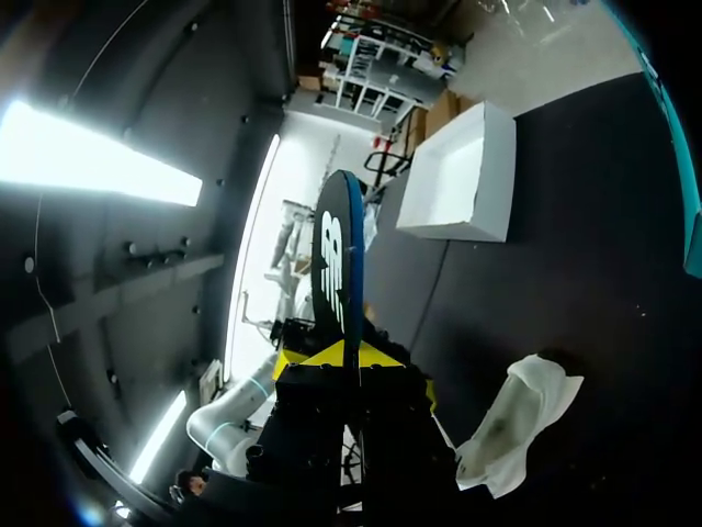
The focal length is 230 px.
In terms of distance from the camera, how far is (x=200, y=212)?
365.6 centimetres

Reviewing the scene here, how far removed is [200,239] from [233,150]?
2.037 m

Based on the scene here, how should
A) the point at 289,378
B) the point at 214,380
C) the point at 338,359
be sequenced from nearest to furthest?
1. the point at 289,378
2. the point at 338,359
3. the point at 214,380

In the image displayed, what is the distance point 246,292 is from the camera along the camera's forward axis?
2.000 metres

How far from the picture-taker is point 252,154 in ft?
14.428

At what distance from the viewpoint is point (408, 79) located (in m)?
2.430

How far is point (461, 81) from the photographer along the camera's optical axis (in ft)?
6.777

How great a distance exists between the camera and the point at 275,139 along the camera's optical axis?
435.6 centimetres

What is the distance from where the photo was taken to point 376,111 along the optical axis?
4231 millimetres

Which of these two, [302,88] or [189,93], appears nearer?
[189,93]

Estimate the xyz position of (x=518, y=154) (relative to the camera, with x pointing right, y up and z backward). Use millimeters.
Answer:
(344, 218, -357)

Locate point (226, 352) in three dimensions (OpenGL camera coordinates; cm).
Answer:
(-302.9, -225.5, -465.7)

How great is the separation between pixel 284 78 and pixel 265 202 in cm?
276.9

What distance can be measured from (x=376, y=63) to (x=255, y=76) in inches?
111.50

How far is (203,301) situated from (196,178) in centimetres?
370.4

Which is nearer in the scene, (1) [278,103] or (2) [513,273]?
(2) [513,273]

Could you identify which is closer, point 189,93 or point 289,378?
point 289,378

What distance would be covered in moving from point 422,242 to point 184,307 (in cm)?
483.0

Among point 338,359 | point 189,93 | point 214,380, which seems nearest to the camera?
point 338,359

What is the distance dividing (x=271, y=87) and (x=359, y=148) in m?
2.493

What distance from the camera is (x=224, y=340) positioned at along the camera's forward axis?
4.731m

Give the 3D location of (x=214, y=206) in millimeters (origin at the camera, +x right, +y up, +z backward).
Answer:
(-2902, 1087, -4176)

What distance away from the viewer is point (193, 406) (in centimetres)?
282.4
